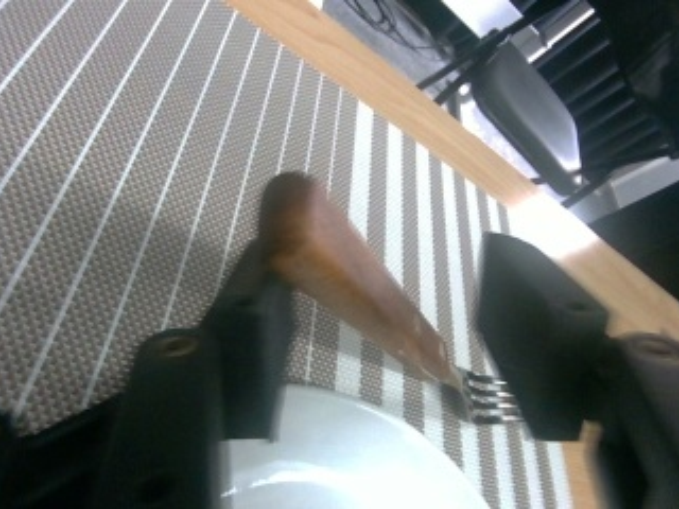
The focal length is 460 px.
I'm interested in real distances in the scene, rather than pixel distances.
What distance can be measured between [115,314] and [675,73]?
1004 millimetres

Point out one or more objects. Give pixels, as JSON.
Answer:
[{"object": "fork", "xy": [363, 295]}]

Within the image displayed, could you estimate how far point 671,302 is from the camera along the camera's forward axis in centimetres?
49.8

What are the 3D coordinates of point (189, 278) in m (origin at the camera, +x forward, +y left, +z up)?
(0.147, 0.047, -0.008)

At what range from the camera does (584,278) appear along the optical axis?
36.3cm

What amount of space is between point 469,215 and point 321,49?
13.0cm

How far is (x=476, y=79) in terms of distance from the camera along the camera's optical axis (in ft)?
3.221

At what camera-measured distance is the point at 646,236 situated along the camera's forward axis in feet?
4.540

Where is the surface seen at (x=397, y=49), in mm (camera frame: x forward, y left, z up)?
(1766, -225, 788)

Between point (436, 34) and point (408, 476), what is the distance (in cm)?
217.2

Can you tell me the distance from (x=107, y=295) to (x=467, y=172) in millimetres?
244

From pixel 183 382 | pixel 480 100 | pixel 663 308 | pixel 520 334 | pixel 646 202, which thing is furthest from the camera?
pixel 646 202

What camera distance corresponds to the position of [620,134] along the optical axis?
79.00 inches

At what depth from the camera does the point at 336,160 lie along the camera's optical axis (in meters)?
0.221

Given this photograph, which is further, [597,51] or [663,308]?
[597,51]

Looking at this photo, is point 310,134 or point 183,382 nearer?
point 183,382

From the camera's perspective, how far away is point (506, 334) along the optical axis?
92 mm

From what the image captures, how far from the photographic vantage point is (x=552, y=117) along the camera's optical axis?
3.673 feet
